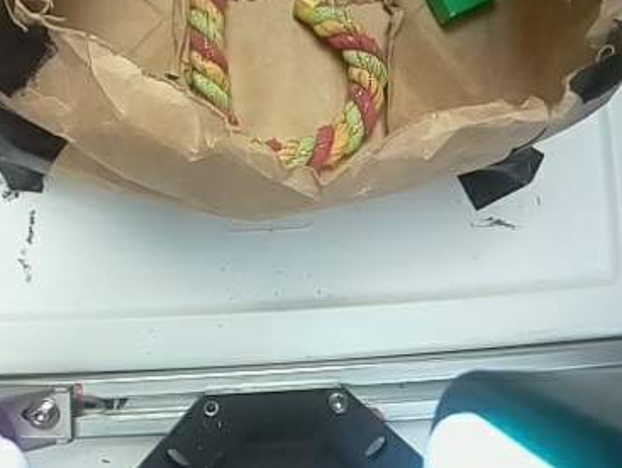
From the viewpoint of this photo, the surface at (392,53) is two hundred ninety millimetres away.
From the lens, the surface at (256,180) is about one hundred sixty millimetres away.
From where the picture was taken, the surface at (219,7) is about two hundred sixty-nine millimetres away.
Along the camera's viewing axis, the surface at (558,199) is three hundred eight millimetres out.
